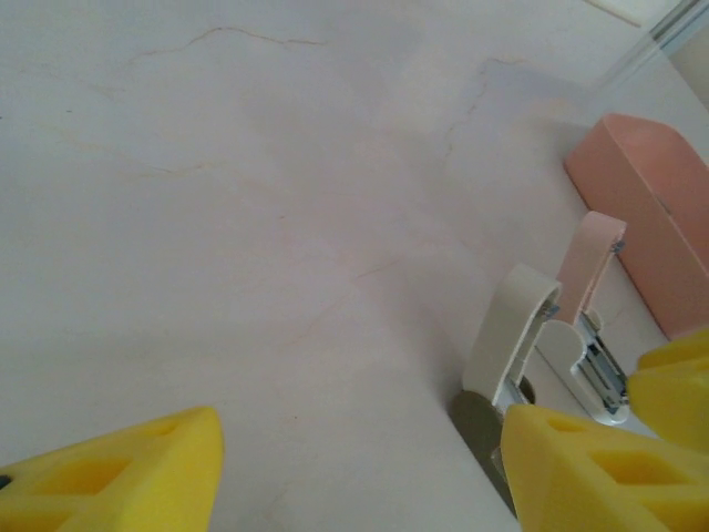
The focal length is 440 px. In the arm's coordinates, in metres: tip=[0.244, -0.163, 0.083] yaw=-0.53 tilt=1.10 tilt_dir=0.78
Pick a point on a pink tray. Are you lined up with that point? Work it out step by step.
Pink tray: pixel (636, 172)
Going straight down, the gripper lands at: (267, 473)
Offset right in the picture ≈ 0.218 m
Offset up in the picture ≈ 0.193 m
Picture right, in the arm's axes = (cos(yaw), sin(yaw)) = (cos(-0.53), sin(-0.53)) = (0.863, -0.506)
Picture up, in the arm's axes = (-sin(yaw), cos(yaw)) = (0.506, 0.863)
Move = offset right * picture right + offset up * picture up = 0.218 * (0.863, -0.506) + 0.193 * (0.506, 0.863) = (0.286, 0.056) m
Target = tip + move = (0.244, -0.163) + (0.286, 0.056) = (0.530, -0.107) m
Length of the move = sqrt(0.286^2 + 0.056^2) = 0.291 m
Lined up (within 0.02 m)? 0.291 >= 0.02, so no
